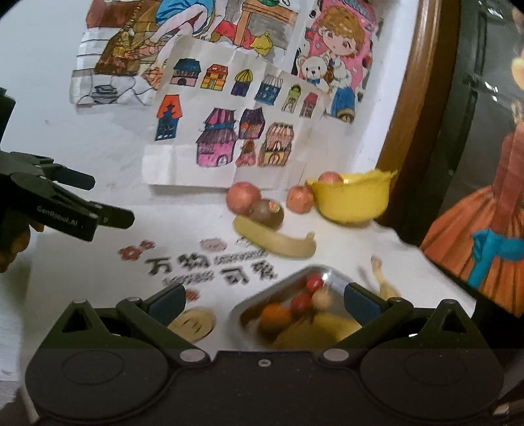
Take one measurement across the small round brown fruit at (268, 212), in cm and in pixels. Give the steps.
Real span ≈ 6.1 cm
Edges: (251, 205), (283, 219)
Span in pixels = √((283 - 251)² + (219 - 205)²) = 35 px
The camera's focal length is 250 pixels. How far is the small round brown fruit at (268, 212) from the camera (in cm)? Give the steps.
Depth = focal length × real span / span in pixels = 250 × 6.1 / 35 = 43.6 cm
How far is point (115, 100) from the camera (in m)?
0.29
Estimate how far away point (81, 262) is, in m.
0.24
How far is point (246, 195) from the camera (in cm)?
44.5
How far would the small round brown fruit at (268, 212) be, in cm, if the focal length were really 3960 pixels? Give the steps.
Depth = focal length × real span / span in pixels = 3960 × 6.1 / 35 = 690.2 cm
